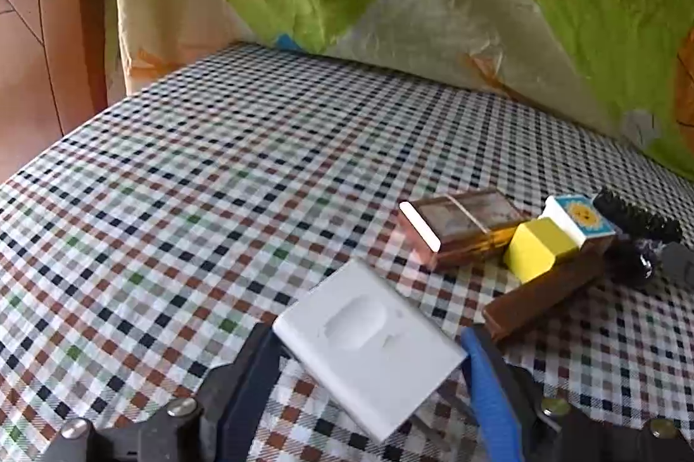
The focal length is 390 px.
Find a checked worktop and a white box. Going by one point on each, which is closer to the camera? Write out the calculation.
Checked worktop: at (126, 243), depth ≈ 17.5 cm
White box: at (373, 348), depth ≈ 10.5 cm
Comparison: 10.5 < 17.5
Answer: white box
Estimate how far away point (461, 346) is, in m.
0.106
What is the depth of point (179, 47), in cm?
43.9
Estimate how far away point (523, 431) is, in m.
0.066
